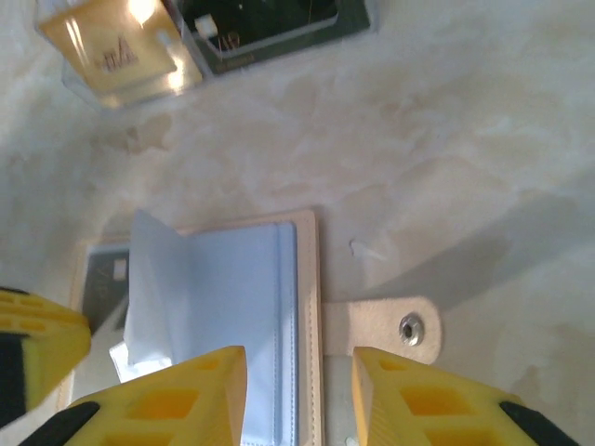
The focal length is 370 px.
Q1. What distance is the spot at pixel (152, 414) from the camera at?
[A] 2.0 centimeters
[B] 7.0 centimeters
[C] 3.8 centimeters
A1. B

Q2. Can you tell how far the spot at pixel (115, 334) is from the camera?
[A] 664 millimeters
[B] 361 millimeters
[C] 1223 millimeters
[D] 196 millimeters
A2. D

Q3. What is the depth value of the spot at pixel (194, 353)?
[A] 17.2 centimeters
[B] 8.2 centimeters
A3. A

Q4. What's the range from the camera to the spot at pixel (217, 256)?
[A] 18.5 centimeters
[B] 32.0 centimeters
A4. A

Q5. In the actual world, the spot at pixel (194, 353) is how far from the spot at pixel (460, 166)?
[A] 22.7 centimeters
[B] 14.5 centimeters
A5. B

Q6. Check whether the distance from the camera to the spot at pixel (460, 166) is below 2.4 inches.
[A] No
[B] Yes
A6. A

